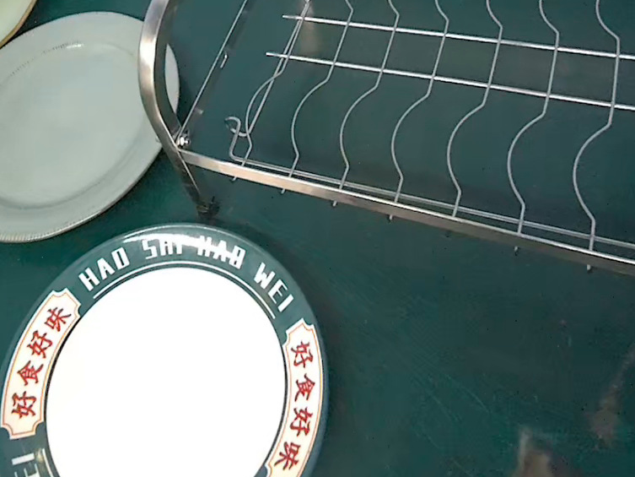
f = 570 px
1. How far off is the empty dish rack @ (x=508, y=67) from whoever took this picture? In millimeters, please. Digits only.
435
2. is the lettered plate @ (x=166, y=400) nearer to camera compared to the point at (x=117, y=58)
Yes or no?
yes
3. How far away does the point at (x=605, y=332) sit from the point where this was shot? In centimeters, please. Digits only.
35.8
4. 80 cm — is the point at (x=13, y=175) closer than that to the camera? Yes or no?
yes
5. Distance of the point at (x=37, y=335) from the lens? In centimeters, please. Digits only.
35.6
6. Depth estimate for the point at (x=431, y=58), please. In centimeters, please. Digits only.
44.6
